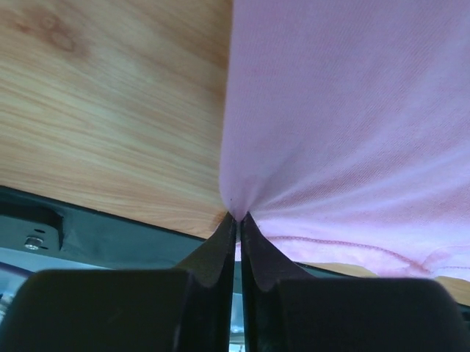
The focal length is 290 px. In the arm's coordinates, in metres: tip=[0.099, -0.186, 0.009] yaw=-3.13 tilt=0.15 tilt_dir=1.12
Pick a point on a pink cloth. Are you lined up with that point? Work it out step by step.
Pink cloth: pixel (345, 159)
Going straight down, the gripper lands at: (238, 213)
Offset right in the image ≈ 0.040 m
Offset up in the image ≈ 0.053 m
Image right, in the arm's axes = (cos(yaw), sin(yaw)) = (cos(-3.13), sin(-3.13)) = (-1.000, -0.012)
Image up, in the arm's axes = (-sin(yaw), cos(yaw)) = (0.012, -1.000)
Move = offset right × image right + offset up × image up = 0.040 × (-1.000, -0.012) + 0.053 × (0.012, -1.000) = (-0.039, -0.053) m
New position = tip + move = (0.099, -0.186) + (-0.039, -0.053) = (0.060, -0.239) m
Length of the move = √((-0.039)² + (-0.053)²) = 0.066 m
Lined up (within 0.02 m)? 0.066 ≥ 0.02, so no
